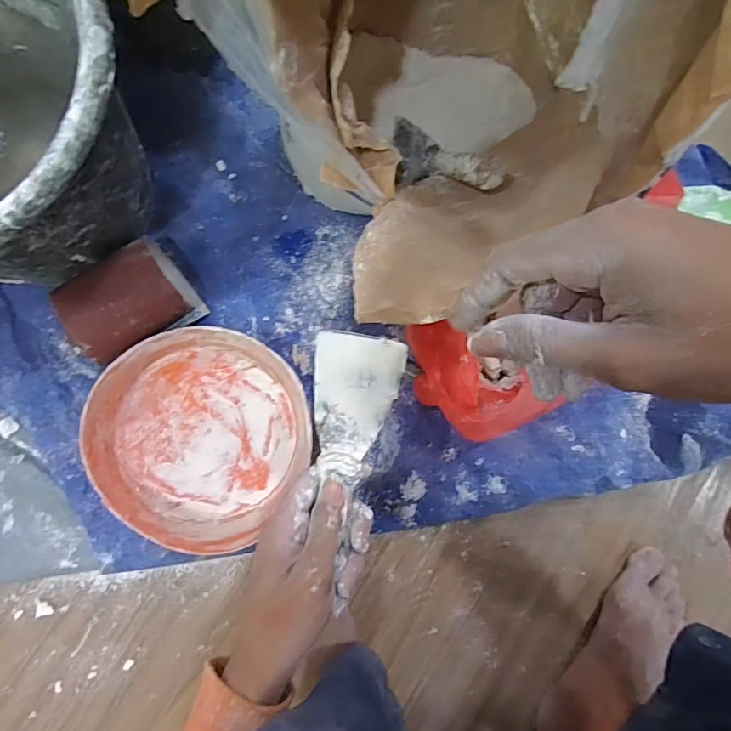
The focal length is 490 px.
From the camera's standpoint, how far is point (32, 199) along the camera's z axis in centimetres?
30.3

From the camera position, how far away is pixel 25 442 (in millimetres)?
495

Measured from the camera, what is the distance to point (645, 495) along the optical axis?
0.559 meters

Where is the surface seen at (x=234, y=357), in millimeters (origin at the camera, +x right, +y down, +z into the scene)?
(-141, -9, 522)

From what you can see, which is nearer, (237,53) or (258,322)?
(237,53)

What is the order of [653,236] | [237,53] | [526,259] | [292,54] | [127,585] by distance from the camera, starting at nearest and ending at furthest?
[653,236] < [526,259] < [292,54] < [237,53] < [127,585]

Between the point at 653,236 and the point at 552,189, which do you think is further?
the point at 552,189

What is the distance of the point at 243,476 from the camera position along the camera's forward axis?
1.675 feet

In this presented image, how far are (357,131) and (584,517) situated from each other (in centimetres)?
47.2

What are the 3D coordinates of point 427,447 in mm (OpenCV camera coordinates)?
(66, 88, 521)

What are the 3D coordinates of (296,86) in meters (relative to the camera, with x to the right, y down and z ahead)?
(-0.044, -0.176, 0.307)

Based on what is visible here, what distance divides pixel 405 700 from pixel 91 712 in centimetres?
31.6

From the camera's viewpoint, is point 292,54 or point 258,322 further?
point 258,322

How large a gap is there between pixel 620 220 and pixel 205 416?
43.9 cm

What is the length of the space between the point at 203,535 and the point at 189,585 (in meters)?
0.074

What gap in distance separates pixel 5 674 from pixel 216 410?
32.9cm

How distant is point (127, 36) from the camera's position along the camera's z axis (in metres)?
0.528

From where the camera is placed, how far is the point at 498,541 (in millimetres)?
543

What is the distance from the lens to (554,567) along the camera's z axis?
54.1cm

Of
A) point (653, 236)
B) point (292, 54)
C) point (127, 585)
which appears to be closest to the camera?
point (653, 236)

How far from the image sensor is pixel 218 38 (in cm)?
33.0

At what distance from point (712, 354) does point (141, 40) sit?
0.637m

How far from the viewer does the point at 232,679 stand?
30.2 cm
